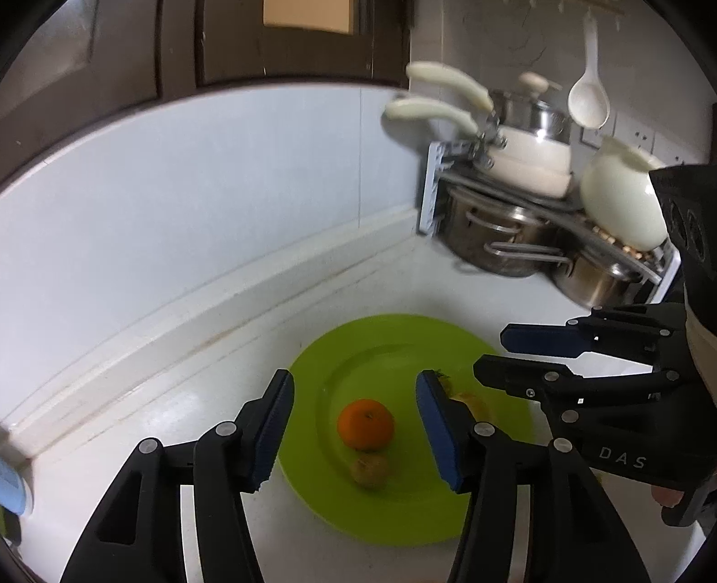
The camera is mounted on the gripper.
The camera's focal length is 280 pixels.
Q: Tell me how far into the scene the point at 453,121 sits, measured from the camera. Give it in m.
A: 0.313 m
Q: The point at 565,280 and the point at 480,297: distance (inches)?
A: 6.5 in
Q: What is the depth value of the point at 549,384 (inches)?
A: 3.6 in
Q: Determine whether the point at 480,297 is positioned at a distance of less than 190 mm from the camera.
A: no
